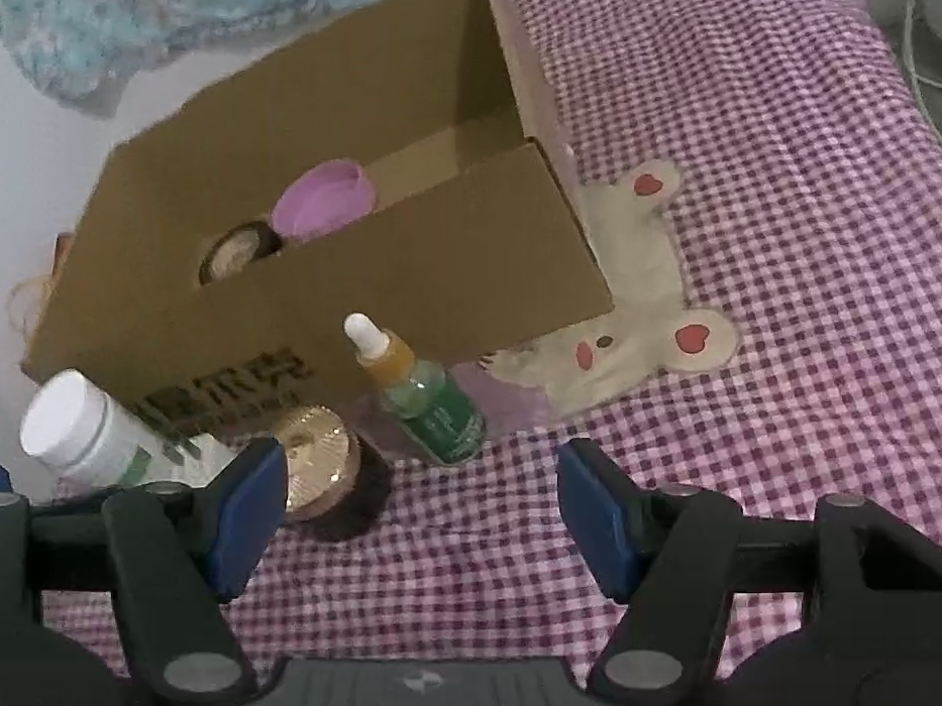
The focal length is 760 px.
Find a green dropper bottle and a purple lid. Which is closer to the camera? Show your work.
Green dropper bottle: pixel (425, 397), depth ≈ 30.4 cm
Purple lid: pixel (322, 197), depth ≈ 50.4 cm
Comparison: 30.4 < 50.4
Closer: green dropper bottle
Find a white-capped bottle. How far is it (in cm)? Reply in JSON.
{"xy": [98, 436], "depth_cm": 33.4}
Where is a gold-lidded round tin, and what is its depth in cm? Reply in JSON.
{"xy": [317, 460], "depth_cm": 32.0}
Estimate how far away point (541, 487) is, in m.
0.306
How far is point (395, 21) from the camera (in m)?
0.454
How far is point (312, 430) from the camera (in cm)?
33.2
